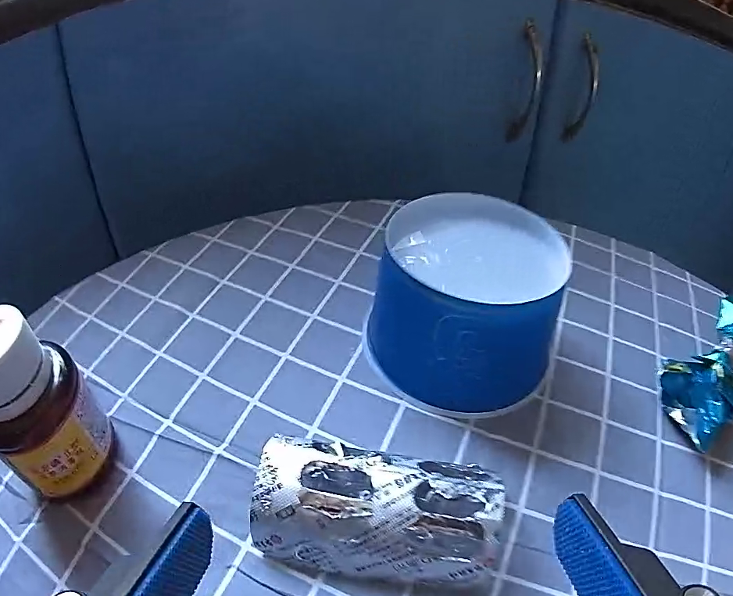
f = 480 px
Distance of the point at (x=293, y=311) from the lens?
0.221m
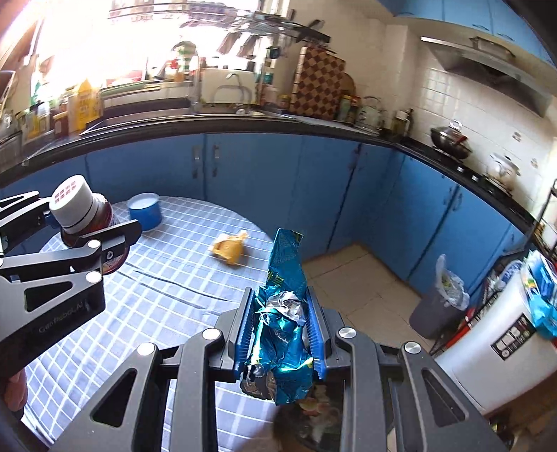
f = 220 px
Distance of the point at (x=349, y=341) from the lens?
0.068m
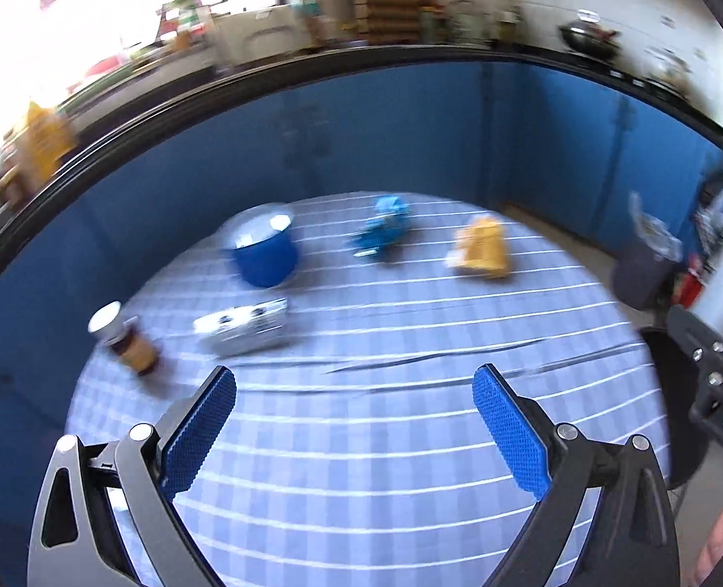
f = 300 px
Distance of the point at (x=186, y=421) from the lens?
0.072m
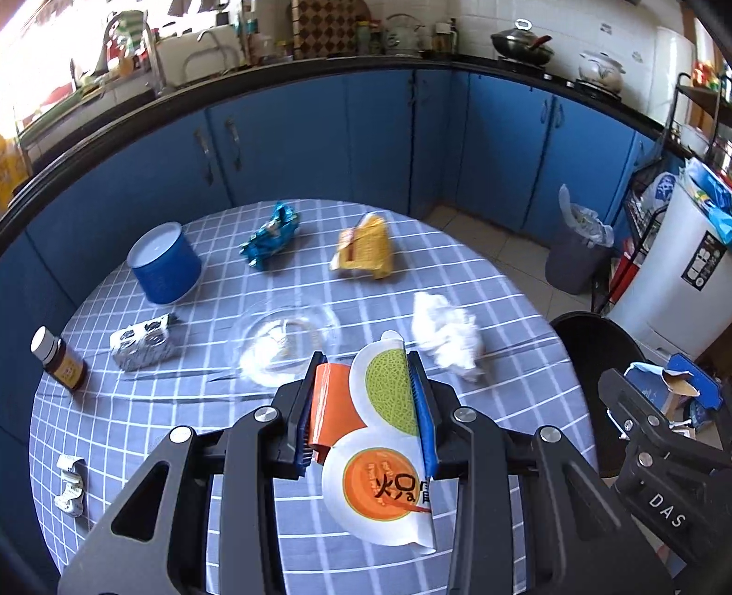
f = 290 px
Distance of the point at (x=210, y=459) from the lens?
0.062m
